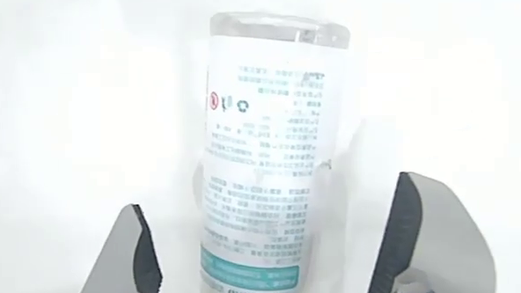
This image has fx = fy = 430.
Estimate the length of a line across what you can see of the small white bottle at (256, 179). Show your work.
Actual span ≈ 3.7 cm
Opposite edges: (202, 173), (328, 189)
Apparent span = sqrt((328 - 202)^2 + (189 - 173)^2) = 127 px
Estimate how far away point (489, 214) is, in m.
0.155
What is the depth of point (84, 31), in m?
0.144
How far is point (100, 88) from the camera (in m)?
0.150
